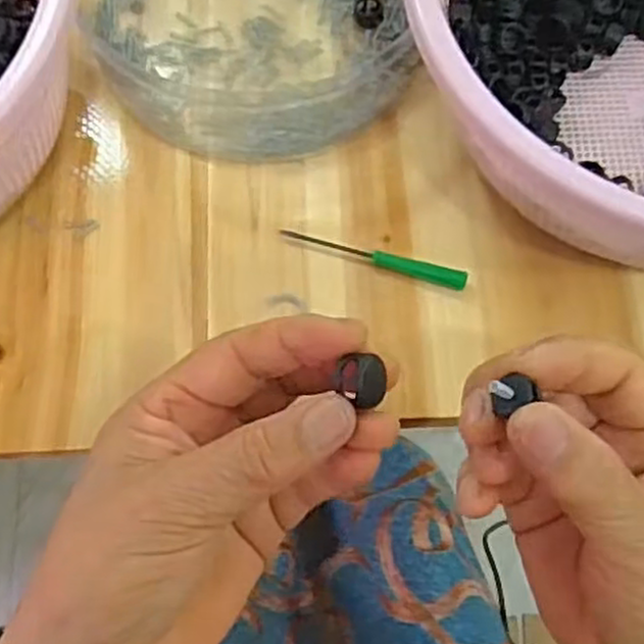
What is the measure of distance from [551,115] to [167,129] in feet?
0.69

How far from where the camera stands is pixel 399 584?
0.57 metres

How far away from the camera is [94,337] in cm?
39.4

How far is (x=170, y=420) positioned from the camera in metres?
0.25

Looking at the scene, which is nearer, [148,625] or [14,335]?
[148,625]

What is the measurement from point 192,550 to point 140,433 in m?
0.04

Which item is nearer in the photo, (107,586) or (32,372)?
(107,586)

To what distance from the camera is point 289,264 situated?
0.41 m

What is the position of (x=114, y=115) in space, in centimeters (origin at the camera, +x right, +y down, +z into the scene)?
(-11.5, -11.4, 44.7)

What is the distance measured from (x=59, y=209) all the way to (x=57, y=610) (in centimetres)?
25.7

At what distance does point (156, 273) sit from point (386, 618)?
12.77 inches

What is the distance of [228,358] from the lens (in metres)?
0.25

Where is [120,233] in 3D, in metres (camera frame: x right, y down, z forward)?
(-0.106, -0.046, 0.418)

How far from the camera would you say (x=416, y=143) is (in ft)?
1.41

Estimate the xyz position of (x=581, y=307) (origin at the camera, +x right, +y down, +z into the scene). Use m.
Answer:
(0.134, -0.007, 0.391)

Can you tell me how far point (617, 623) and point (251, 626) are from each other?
0.40 m

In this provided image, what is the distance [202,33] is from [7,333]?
20.6 cm

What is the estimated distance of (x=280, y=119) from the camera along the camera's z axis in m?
0.43

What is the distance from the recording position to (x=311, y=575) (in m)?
0.67

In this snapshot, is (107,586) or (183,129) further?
(183,129)

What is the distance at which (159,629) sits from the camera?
0.747 ft

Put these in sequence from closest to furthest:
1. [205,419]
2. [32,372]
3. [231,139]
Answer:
1. [205,419]
2. [32,372]
3. [231,139]

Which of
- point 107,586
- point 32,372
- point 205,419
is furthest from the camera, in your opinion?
point 32,372
